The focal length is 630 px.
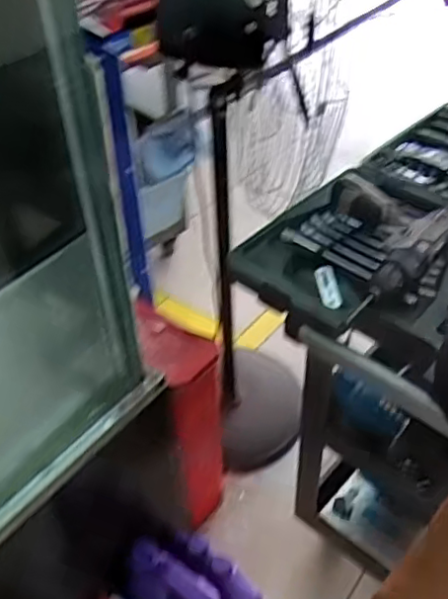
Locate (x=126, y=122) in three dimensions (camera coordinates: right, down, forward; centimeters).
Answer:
(-18.8, -34.5, 125.0)

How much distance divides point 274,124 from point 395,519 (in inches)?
32.04

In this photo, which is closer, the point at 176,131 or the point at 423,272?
the point at 423,272

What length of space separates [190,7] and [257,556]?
47.75 inches

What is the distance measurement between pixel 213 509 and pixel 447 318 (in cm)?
91.9

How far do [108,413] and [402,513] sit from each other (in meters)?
0.66

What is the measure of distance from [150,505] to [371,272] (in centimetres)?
68.0

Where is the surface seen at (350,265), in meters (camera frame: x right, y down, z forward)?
(0.185, -0.049, 0.912)

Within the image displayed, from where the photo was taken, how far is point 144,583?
117.2cm

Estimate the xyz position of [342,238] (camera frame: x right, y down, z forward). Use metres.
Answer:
(0.180, -0.091, 0.946)

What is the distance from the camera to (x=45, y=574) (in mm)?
1147

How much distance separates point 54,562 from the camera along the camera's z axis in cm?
115.4

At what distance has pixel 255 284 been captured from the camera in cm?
89.0

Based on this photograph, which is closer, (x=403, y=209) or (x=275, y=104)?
(x=403, y=209)

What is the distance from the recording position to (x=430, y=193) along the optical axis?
1.04 metres

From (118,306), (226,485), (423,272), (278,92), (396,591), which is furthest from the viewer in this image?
(226,485)

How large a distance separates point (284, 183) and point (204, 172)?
161mm

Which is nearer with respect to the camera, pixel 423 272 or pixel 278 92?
pixel 423 272

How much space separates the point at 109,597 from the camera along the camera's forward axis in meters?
1.17

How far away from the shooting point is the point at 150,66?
1.64 m

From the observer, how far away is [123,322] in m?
0.97

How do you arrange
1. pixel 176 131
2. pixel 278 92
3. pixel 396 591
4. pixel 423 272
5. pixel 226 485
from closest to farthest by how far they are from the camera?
pixel 396 591 < pixel 423 272 < pixel 278 92 < pixel 226 485 < pixel 176 131

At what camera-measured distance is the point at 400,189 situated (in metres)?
1.04
